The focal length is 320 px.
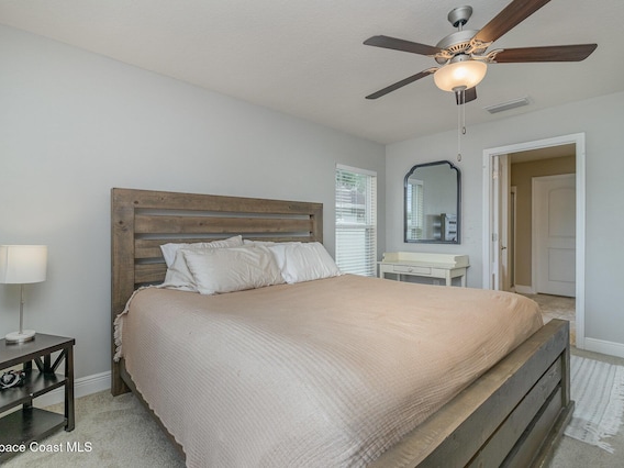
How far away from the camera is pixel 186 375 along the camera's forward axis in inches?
51.4

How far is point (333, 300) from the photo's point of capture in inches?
80.1

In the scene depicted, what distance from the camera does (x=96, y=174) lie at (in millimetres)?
2325

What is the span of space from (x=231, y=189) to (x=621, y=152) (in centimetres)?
375

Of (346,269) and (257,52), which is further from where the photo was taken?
(346,269)

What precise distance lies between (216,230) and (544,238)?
19.5 feet

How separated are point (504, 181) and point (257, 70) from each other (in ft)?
12.8

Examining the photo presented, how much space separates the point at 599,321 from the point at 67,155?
16.1 ft

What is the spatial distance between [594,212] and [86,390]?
477cm

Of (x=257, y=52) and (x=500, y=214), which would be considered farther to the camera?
(x=500, y=214)

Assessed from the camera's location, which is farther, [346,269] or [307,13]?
[346,269]

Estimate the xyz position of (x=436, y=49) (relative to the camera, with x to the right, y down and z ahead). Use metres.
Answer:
(0.67, -0.99, 1.77)

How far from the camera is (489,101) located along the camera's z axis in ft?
11.0

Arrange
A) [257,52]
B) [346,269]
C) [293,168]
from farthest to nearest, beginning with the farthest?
[346,269] → [293,168] → [257,52]

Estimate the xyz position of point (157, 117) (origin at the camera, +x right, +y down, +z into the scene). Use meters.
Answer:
(-1.28, -0.97, 2.64)

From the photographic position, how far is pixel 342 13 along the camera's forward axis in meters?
1.95

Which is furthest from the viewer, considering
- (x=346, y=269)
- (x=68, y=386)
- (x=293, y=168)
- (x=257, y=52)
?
(x=346, y=269)

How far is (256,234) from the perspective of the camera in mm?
3280

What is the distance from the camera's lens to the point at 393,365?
1.05 meters

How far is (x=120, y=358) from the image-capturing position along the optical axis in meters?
2.23

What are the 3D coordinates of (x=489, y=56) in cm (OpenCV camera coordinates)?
(96, -96, 180)

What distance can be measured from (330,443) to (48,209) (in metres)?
2.37

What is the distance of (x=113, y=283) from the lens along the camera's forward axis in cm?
228
